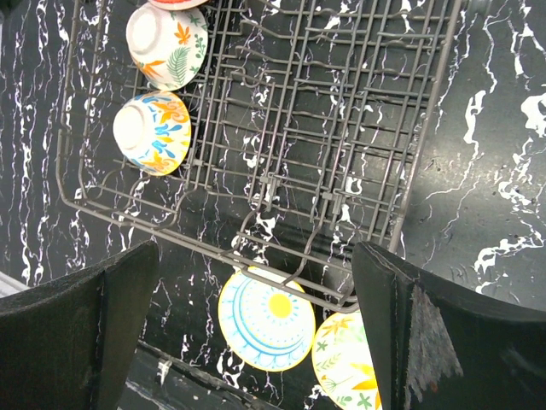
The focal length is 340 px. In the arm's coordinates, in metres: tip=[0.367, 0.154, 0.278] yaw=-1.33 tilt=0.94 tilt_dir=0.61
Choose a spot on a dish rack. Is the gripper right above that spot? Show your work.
Dish rack: at (311, 97)
Going straight down, the gripper lands at: (360, 217)
Offset right in the picture ≈ -0.057 m
Offset up in the picture ≈ 0.142 m
Picture right, in the arm's axes = (cos(yaw), sin(yaw)) = (cos(-1.33), sin(-1.33)) = (0.238, -0.971)
Picture up, in the arm's axes = (-sin(yaw), cos(yaw)) = (0.971, 0.238)
Move = offset right × picture right + offset up × picture up = -0.057 × (0.238, -0.971) + 0.142 × (0.971, 0.238) = (0.124, 0.089) m
New position = tip + move = (0.367, 0.154) + (0.124, 0.089) = (0.491, 0.243) m
Length of the move = √(0.124² + 0.089²) = 0.153 m
Lined up (within 0.02 m)? 0.153 ≥ 0.02, so no
